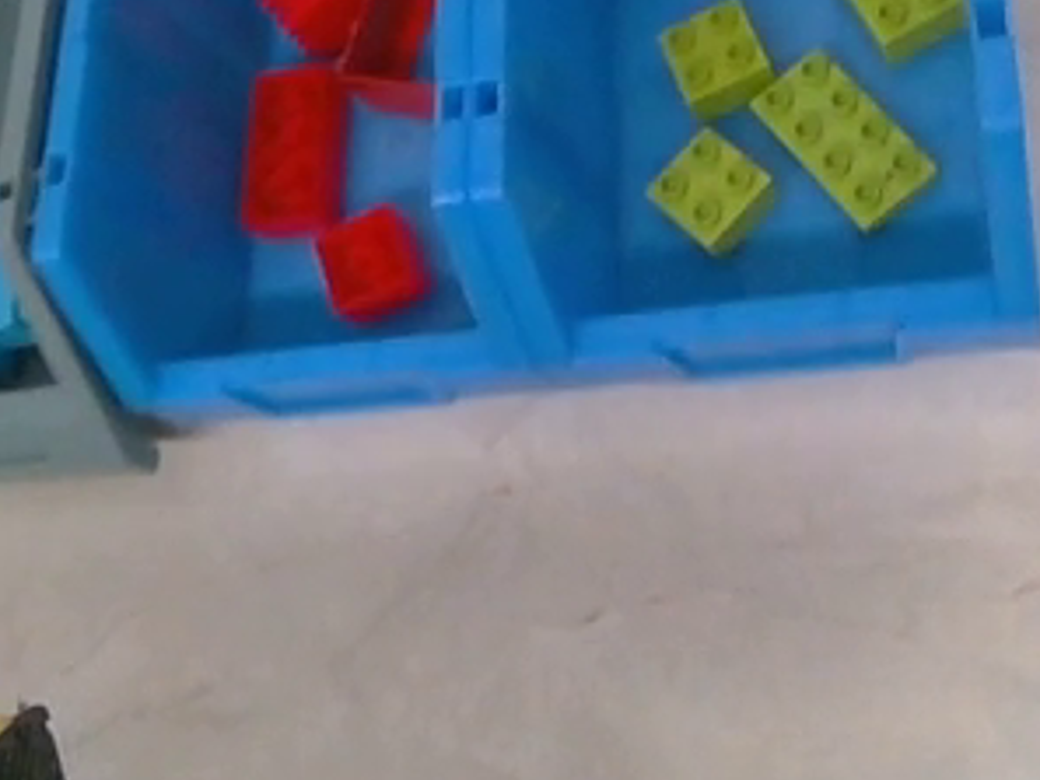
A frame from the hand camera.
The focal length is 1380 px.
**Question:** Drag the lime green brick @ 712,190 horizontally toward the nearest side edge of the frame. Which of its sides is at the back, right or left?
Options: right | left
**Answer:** left

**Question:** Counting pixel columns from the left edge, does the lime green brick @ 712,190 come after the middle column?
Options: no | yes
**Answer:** yes

